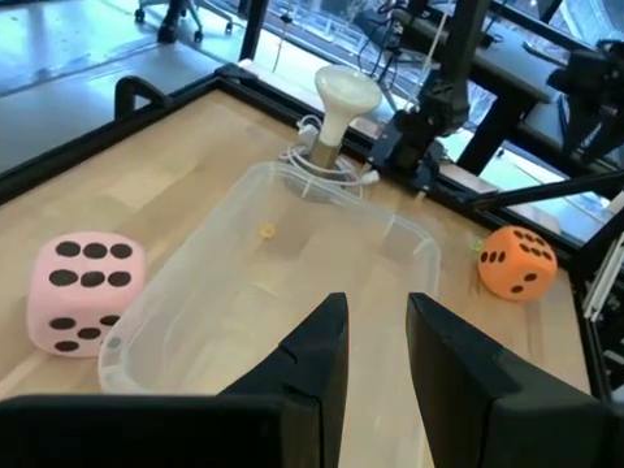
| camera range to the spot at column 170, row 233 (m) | 0.482 |
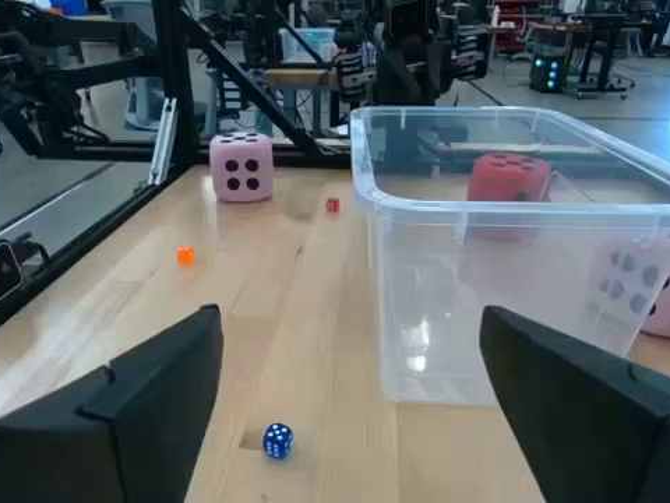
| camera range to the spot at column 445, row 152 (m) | 0.463 |
